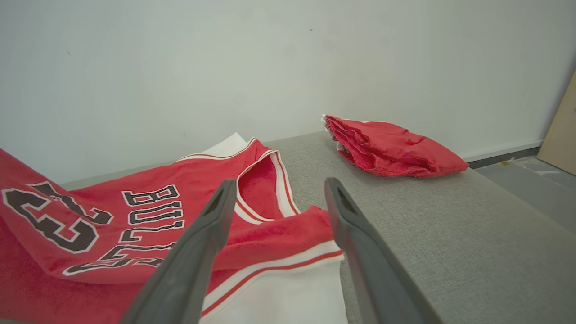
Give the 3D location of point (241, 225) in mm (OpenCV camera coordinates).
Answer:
(-47, 67, 233)

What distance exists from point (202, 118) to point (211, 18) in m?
0.234

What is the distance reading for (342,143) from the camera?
0.318 metres

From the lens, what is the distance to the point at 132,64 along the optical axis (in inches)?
19.81

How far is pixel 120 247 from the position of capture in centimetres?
21.0

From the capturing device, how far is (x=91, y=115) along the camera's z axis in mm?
537

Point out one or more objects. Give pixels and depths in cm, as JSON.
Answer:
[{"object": "garment", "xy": [193, 180], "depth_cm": 30.8}]

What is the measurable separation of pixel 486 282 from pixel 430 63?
619 mm

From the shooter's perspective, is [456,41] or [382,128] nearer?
[382,128]

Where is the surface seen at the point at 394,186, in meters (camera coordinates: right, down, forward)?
(0.137, 0.032, 0.280)

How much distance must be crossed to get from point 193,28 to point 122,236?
466mm

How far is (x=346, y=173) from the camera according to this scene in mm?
314

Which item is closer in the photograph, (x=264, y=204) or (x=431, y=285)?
(x=431, y=285)

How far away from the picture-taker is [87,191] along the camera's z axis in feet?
0.890

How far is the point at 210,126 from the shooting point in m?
0.598

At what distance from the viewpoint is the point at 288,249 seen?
17.5 cm

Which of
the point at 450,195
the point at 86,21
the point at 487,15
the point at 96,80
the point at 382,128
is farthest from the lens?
the point at 487,15

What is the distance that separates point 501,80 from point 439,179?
664mm
